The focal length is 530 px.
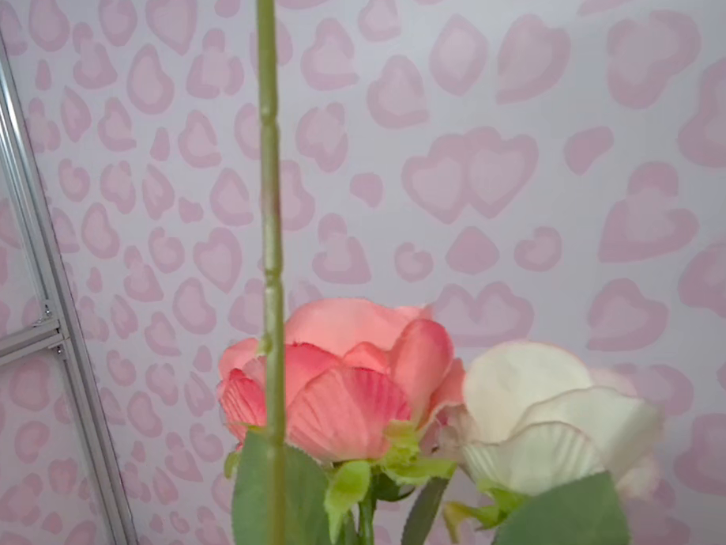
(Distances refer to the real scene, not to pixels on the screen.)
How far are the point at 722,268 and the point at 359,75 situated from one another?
0.349 meters

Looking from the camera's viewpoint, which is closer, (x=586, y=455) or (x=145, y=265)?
(x=586, y=455)

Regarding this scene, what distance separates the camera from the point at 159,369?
72.3cm

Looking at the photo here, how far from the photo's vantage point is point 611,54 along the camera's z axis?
490mm

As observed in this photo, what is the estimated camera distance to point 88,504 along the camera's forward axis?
775 millimetres

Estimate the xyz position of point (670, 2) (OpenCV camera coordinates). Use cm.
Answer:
(22.2, -18.5, 47.2)

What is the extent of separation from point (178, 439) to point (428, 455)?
2.098ft

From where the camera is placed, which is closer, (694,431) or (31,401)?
(694,431)

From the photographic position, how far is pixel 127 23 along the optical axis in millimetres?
632

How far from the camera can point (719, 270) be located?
1.603 feet

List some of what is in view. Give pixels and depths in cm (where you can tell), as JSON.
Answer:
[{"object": "deep blue rose", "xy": [270, 189]}, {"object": "cream rose", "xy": [548, 418], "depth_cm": 18.2}]

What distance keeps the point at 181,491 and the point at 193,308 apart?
0.289 m

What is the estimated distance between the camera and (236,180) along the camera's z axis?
0.626 meters

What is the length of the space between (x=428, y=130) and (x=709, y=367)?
0.309 meters

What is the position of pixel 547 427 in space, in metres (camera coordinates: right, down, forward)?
(0.057, 0.047, 0.179)

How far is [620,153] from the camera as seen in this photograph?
0.498 m

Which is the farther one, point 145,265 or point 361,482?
point 145,265

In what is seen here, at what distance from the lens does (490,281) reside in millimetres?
551
